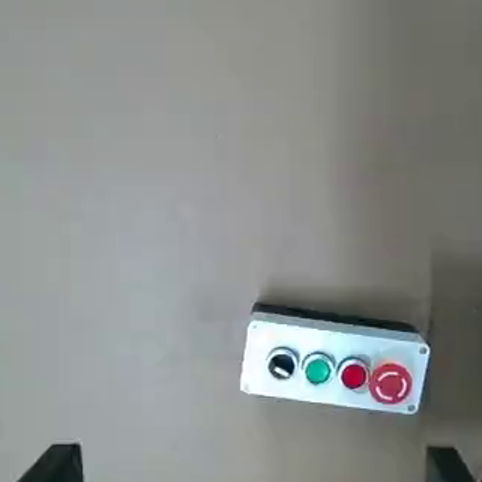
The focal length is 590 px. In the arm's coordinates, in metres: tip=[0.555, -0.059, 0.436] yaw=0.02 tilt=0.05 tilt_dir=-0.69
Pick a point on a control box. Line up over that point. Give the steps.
Control box: at (314, 356)
Spot straight below the gripper: (273, 249)
Error right in the picture ~ 0.037 m
Error up in the picture ~ -0.090 m
Picture right, in the arm's axes = (cos(yaw), sin(yaw)) = (cos(0.02), sin(0.02)) = (1.000, 0.020)
Picture up, in the arm's axes = (-sin(yaw), cos(yaw)) = (-0.020, 1.000)
Move = error right * picture right + error up * picture up = 0.037 * (1.000, 0.020) + (-0.090) * (-0.020, 1.000) = (0.039, -0.089) m
Goal = tip + move = (0.555, -0.059) + (0.039, -0.089) = (0.594, -0.148) m
Length of the move = sqrt(0.039**2 + (-0.089)**2) = 0.097 m
Already lined up (within 0.02 m)? 0.097 >= 0.02, so no
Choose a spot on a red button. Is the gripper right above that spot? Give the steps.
Red button: at (392, 382)
Spot straight below the gripper: (273, 249)
Error right in the picture ~ 0.106 m
Error up in the picture ~ -0.110 m
Picture right, in the arm's axes = (cos(yaw), sin(yaw)) = (cos(0.02), sin(0.02)) = (1.000, 0.020)
Picture up, in the arm's axes = (-sin(yaw), cos(yaw)) = (-0.020, 1.000)
Move = error right * picture right + error up * picture up = 0.106 * (1.000, 0.020) + (-0.110) * (-0.020, 1.000) = (0.108, -0.108) m
Goal = tip + move = (0.555, -0.059) + (0.108, -0.108) = (0.663, -0.167) m
Length of the move = sqrt(0.108**2 + (-0.108)**2) = 0.153 m
Lined up (within 0.02 m)? 0.153 >= 0.02, so no
